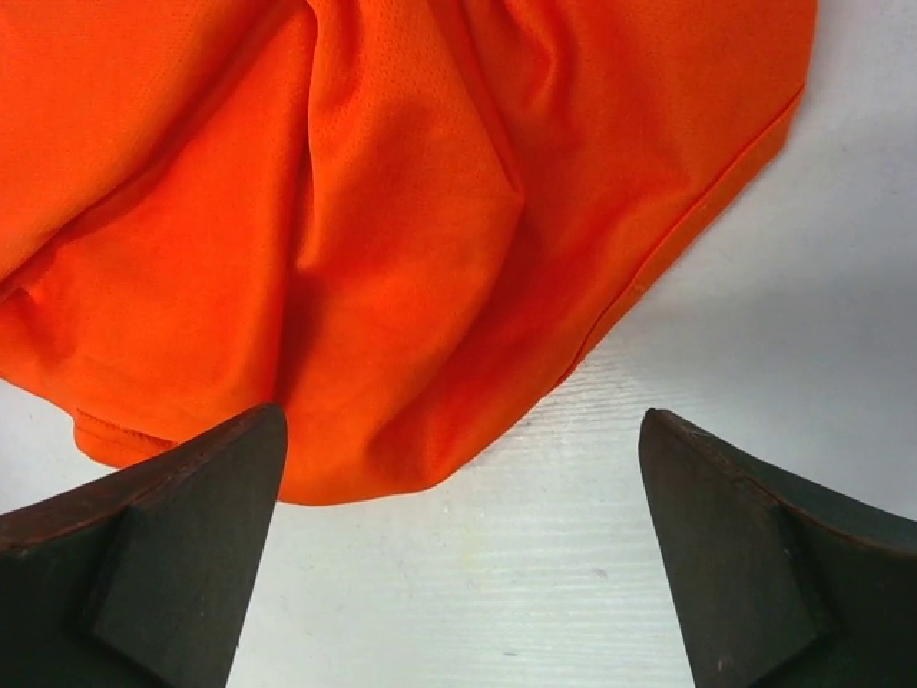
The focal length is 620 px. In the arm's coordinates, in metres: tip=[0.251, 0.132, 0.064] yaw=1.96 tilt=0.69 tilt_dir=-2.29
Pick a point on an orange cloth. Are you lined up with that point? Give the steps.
Orange cloth: pixel (324, 207)
Where the gripper would land, going straight down: (517, 363)
Gap right in the image ≈ -0.050 m
Gap up in the image ≈ 0.047 m
Image right, in the arm's axes = (cos(yaw), sin(yaw)) = (cos(1.96), sin(1.96)) = (-0.379, 0.925)
Image up, in the arm's axes = (-sin(yaw), cos(yaw)) = (-0.925, -0.379)
Move = gap right × image right + gap up × image up = -0.050 × (-0.379, 0.925) + 0.047 × (-0.925, -0.379) = (-0.025, -0.064) m
Target = tip + move = (0.251, 0.132) + (-0.025, -0.064) = (0.226, 0.068) m
Distance to move = √((-0.025)² + (-0.064)²) = 0.069 m
Lined up (within 0.02 m)? 0.069 ≥ 0.02, so no
